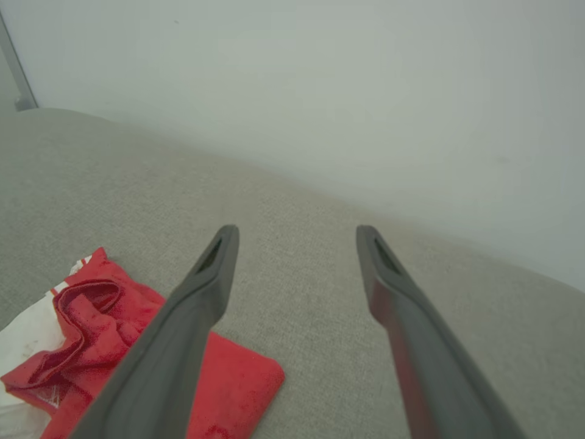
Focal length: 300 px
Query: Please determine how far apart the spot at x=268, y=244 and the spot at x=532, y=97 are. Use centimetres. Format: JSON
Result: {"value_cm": 44.8}
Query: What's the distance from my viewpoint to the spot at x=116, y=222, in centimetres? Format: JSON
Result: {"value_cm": 35.3}
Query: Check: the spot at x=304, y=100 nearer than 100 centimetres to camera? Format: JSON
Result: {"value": true}
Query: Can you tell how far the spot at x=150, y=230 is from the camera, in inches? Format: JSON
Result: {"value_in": 13.7}
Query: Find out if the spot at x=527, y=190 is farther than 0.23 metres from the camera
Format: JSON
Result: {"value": true}
